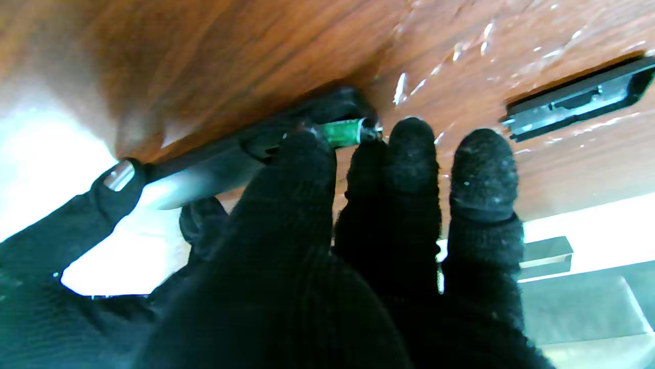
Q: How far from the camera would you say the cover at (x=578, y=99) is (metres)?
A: 0.139 m
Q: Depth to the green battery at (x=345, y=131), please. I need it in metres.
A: 0.117 m
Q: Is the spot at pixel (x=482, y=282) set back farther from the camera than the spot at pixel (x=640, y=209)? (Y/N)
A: N
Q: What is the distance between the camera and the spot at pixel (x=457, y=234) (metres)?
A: 0.105 m
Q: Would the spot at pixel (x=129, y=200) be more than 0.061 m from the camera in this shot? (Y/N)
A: Y
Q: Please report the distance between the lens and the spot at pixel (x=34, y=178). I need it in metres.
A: 0.152 m
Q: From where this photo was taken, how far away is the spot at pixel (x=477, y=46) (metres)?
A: 0.108 m
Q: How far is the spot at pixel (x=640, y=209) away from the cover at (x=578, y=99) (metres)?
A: 0.389 m
